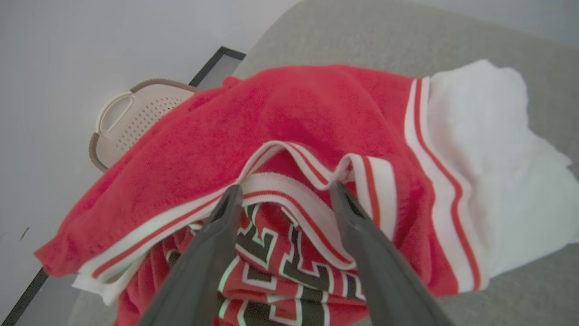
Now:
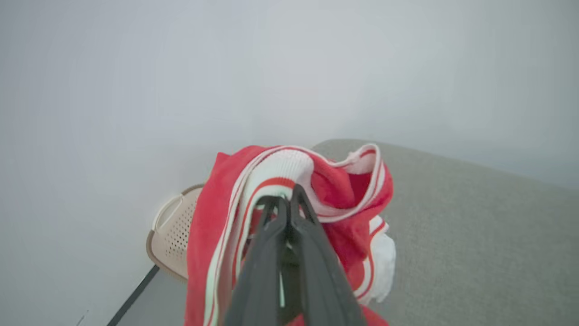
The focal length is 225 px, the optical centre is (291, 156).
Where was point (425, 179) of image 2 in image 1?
[458, 28]
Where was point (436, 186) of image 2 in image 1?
[473, 37]
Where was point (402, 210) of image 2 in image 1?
[420, 64]
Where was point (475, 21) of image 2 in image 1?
out of view
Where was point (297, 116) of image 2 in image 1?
out of view
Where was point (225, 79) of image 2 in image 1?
out of view
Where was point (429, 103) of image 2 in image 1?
out of view
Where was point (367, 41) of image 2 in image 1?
out of view
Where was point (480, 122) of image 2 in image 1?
out of view
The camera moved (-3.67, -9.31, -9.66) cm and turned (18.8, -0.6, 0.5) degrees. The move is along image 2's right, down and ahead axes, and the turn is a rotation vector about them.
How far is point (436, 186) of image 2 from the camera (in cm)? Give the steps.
In image 1: (473, 37)
Lens distortion: too large to triangulate
Depth by eye: about 34.8 cm
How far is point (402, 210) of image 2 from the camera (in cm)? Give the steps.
In image 1: (420, 64)
Lens distortion: small
Without the rotation = (420, 64) rotated by (-18.8, 0.6, -0.5) degrees = (413, 141)
Disparity in y = 141 - 210 = -69 px
Pixels from centre = 141 - 156 = -15 px
Depth = (focal length * move down - pixels from centre * move ahead) / disparity = (225 * (-9.31) - (-15) * (-9.66)) / (-69) = (-2094.75 - 144.9) / (-69) = -2239.65 / (-69) = 32.5 cm
